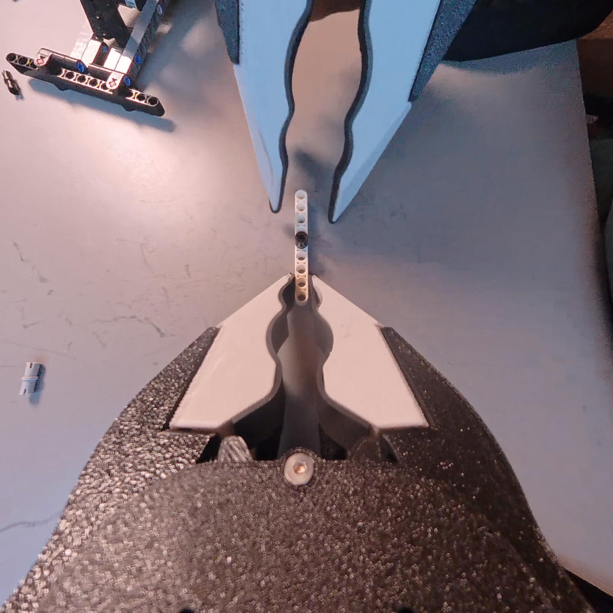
Do you think the point at (283, 117) or the small black pin at (10, 83) is closer to the camera?
(a) the small black pin at (10, 83) (b) the point at (283, 117)
=> b
Are the camera and the point at (41, 64) separated by more than 9 centimeters?
(a) No (b) Yes
=> b
Is the thin white holed beam at (301, 245) further back in the scene than the point at (264, 76)?
(a) Yes (b) No
=> a
Distance from the loose grey connector at (30, 378) to the thin white holed beam at (301, 245)?
(a) 4.3 centimeters (b) 15.6 centimeters (c) 8.2 centimeters
=> b
I'm trying to figure out if the loose grey connector at (30, 378) or the point at (578, 94) is closer to the camera. Which?
(a) the loose grey connector at (30, 378) (b) the point at (578, 94)
=> a
Is the point at (582, 464) or the point at (575, 226) the nearer one?
(a) the point at (582, 464) (b) the point at (575, 226)
=> a
Straight-line distance, the small black pin at (10, 83) to the point at (582, 464)?
(a) 10.0 centimeters (b) 20.3 centimeters (c) 41.5 centimeters
=> c
Let me know whether the point at (59, 156) is farther from the camera than 30 centimeters.
(a) No (b) Yes
=> a
